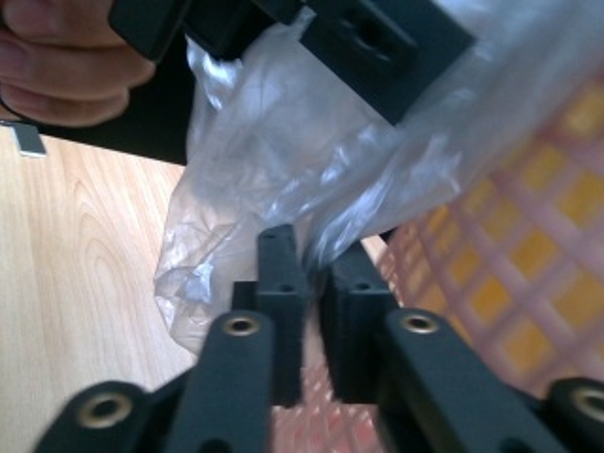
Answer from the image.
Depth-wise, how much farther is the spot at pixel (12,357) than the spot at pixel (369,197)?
by 4.5 inches
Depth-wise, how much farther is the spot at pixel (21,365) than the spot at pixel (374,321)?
by 5.1 inches
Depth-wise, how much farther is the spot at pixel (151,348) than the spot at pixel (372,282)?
by 7.3 inches
